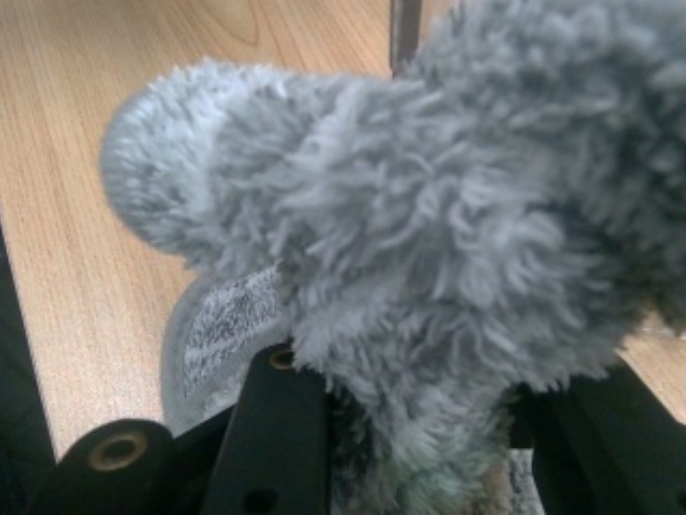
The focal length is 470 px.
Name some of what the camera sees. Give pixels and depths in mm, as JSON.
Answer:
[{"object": "fuzzy slipper", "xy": [429, 215], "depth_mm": 63}]

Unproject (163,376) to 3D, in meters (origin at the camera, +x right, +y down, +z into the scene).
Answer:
(-0.044, 0.029, 0.117)

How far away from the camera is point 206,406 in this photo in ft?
0.331

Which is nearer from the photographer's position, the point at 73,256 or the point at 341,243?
the point at 341,243

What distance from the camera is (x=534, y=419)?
7.6 cm

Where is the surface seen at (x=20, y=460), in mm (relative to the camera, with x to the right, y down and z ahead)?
(-138, 87, 206)

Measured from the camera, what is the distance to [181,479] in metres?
0.065

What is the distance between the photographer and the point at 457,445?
7.6cm

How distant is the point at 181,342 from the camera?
115 millimetres

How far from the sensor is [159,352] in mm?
127

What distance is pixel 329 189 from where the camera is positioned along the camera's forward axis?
0.222 feet

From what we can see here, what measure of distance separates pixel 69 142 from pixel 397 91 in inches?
5.54

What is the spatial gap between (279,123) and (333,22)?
0.128 m

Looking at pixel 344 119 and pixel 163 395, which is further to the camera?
pixel 163 395

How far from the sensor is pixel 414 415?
2.91 inches

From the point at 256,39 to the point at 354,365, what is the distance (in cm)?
14.6
